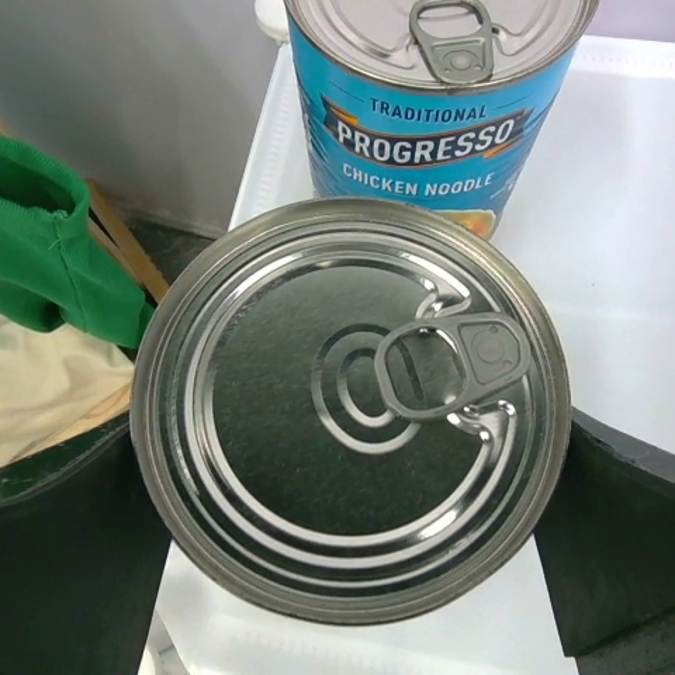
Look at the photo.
Question: From this photo, how wide is the small can near (349, 414)?
Answer: 3.1 in

Question: distance camera the small can near (349, 414)
Answer: 3.9 in

